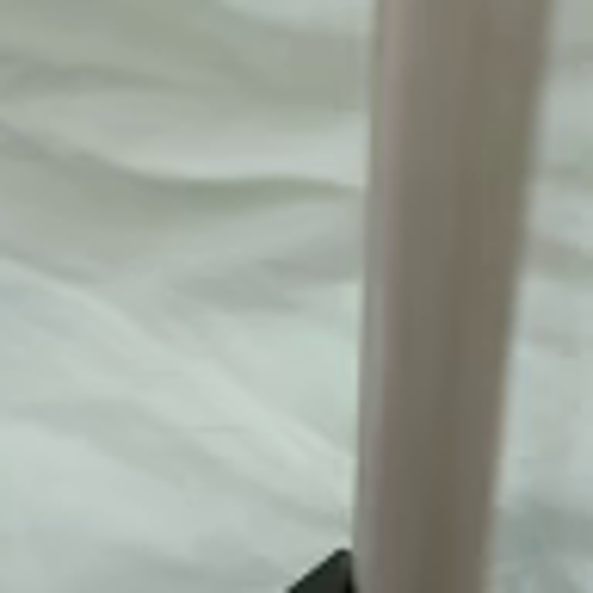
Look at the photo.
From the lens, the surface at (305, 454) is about 22.0 cm away.
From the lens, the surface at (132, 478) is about 22.5 cm away.
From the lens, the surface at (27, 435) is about 22.8 cm away.
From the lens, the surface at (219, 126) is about 21.8 cm away.
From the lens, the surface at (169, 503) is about 22.5 cm away.
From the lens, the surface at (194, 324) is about 22.2 cm away.
